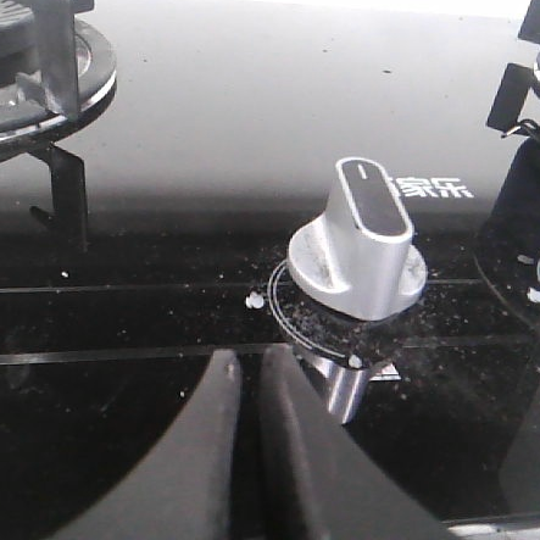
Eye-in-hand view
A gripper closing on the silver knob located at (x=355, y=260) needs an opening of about 0.04 metres.
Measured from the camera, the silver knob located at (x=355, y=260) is 0.17 metres away.
